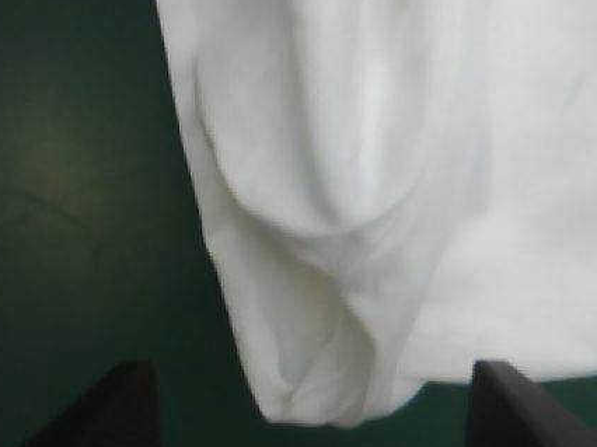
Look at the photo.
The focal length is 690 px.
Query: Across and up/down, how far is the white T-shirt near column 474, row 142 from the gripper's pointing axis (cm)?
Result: right by 4.3 cm / up by 2.7 cm
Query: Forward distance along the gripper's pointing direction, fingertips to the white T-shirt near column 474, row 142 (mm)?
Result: around 82 mm
